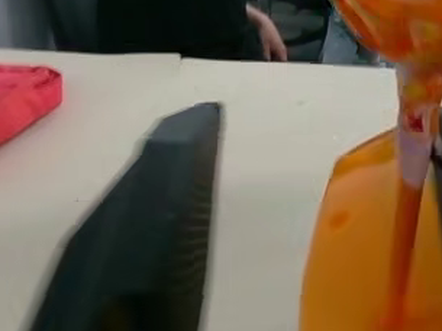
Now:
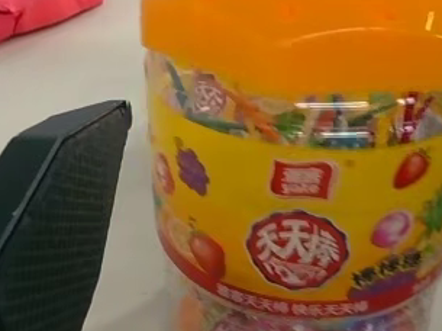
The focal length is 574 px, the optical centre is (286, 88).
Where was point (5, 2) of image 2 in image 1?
out of view
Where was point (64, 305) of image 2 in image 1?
on the gripper
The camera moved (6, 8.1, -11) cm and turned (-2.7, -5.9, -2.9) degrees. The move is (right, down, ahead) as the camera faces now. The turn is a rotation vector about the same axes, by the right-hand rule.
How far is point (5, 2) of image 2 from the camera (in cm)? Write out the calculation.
Match in image 1: out of view, so can't triangulate
Depth by eye ≈ 57.0 cm
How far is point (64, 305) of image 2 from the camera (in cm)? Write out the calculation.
Match in image 1: it moves with the camera, so can't triangulate
Depth by eye ≈ 7.1 cm
